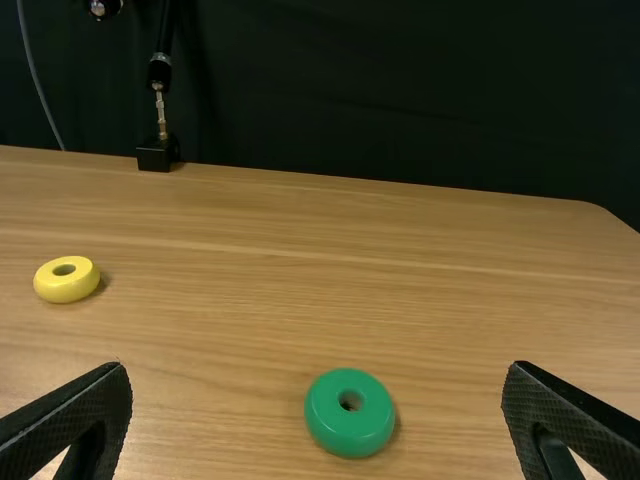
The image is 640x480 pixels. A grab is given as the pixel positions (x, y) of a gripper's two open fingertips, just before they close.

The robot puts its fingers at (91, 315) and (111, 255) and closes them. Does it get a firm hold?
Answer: No

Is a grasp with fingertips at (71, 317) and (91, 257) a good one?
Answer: Yes

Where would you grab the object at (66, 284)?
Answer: [[21, 298], [113, 273]]

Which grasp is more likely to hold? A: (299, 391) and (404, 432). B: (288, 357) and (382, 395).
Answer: A

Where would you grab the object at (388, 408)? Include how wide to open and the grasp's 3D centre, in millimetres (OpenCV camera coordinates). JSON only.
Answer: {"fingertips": [[289, 402], [408, 437]], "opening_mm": 79, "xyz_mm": [22, 115, 250]}

